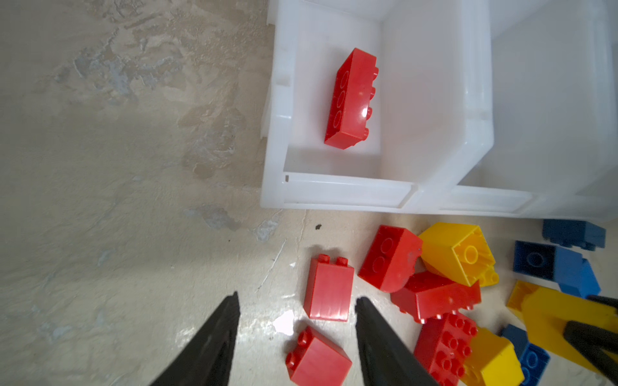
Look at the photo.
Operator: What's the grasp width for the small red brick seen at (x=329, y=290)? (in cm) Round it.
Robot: 3 centimetres
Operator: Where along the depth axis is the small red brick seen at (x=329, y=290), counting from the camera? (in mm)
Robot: 164 millimetres
